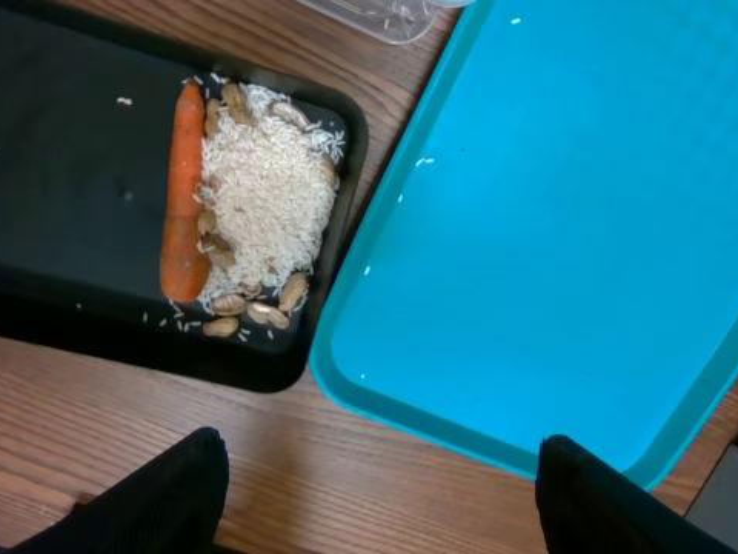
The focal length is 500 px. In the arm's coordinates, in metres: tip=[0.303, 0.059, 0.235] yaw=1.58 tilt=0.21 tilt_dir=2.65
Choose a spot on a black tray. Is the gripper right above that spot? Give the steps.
Black tray: at (33, 160)
Spot straight below the gripper: (344, 233)
Error right in the picture ≈ -0.186 m
Error up in the picture ≈ 0.045 m
Picture right, in the arm's axes = (cos(yaw), sin(yaw)) = (cos(1.58), sin(1.58)) = (-0.009, 1.000)
Picture up, in the arm's axes = (-sin(yaw), cos(yaw)) = (-1.000, -0.009)
Move = error right × picture right + error up × picture up = -0.186 × (-0.009, 1.000) + 0.045 × (-1.000, -0.009) = (-0.043, -0.186) m
New position = tip + move = (0.303, 0.059) + (-0.043, -0.186) = (0.260, -0.127) m
Distance to move = √((-0.043)² + (-0.186)²) = 0.191 m
Lined up (within 0.02 m)? 0.191 ≥ 0.02, so no
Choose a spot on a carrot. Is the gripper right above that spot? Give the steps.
Carrot: at (186, 263)
Spot straight below the gripper: (344, 233)
Error right in the picture ≈ -0.093 m
Error up in the picture ≈ -0.014 m
Picture right, in the arm's axes = (cos(yaw), sin(yaw)) = (cos(1.58), sin(1.58)) = (-0.009, 1.000)
Picture up, in the arm's axes = (-sin(yaw), cos(yaw)) = (-1.000, -0.009)
Move = error right × picture right + error up × picture up = -0.093 × (-0.009, 1.000) + (-0.014) × (-1.000, -0.009) = (0.015, -0.093) m
New position = tip + move = (0.303, 0.059) + (0.015, -0.093) = (0.318, -0.034) m
Distance to move = √(0.015² + (-0.093)²) = 0.094 m
Lined up (within 0.02 m)? 0.094 ≥ 0.02, so no
